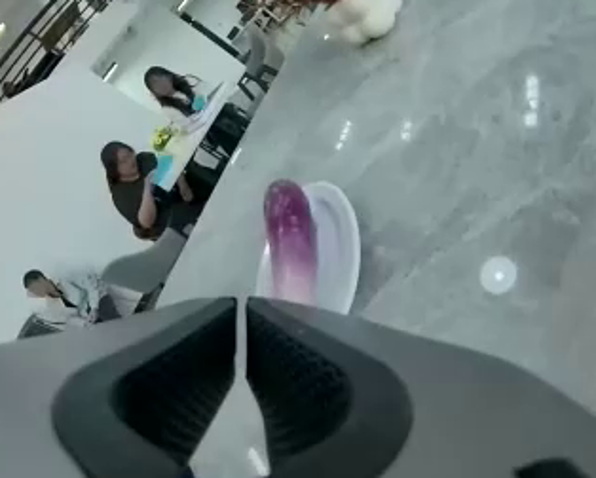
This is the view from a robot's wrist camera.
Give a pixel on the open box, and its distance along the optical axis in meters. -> No open box visible.
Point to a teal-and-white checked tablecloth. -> No teal-and-white checked tablecloth in this image.
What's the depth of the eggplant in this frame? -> Around 0.27 metres.
